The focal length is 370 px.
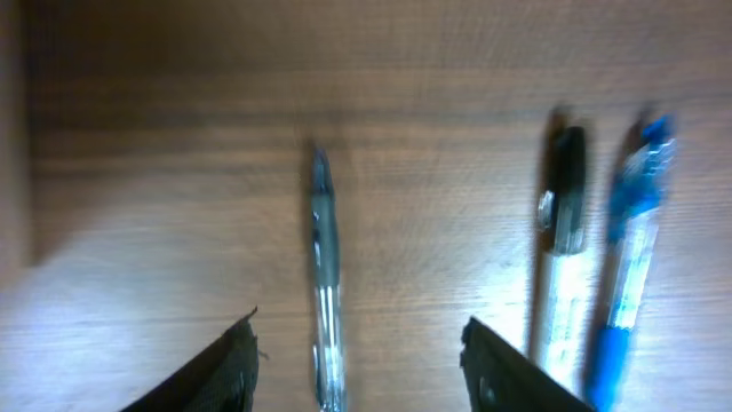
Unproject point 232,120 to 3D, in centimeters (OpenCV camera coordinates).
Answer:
(-5.2, -3.4, 14.8)

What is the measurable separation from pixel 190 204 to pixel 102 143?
0.042 m

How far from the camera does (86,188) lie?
0.155m

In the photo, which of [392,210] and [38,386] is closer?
[392,210]

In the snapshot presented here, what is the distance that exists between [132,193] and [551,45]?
18.0 cm

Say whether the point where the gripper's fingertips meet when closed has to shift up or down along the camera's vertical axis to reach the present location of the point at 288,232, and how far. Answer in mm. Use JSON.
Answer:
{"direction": "up", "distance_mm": 23}

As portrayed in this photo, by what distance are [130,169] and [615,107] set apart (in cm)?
19.9

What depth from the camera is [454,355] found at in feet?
0.582

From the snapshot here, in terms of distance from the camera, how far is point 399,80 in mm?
144

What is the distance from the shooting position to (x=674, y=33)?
0.140 m

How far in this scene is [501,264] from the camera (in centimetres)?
16.5

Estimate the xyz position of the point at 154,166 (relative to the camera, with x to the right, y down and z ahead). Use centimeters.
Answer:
(-8.6, -1.6, 15.3)

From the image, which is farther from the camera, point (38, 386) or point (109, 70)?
point (38, 386)

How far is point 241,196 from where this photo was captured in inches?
6.15

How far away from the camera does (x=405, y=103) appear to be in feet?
0.481

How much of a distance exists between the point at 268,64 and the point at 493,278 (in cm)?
13.1

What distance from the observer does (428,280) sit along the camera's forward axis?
6.57 inches

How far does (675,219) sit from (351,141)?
0.474 feet

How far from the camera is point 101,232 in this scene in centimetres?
16.0

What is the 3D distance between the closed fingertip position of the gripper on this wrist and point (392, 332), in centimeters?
8.4

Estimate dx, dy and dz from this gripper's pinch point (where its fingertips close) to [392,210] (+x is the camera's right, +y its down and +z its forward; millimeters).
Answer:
(13, -33, 63)

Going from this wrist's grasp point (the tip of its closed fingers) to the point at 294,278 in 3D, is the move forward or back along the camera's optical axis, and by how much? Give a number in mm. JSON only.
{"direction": "forward", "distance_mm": 72}

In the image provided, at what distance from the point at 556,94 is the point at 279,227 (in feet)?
0.411

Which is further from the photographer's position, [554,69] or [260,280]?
[260,280]

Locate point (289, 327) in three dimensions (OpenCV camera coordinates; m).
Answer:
(-0.034, 0.057, 0.173)
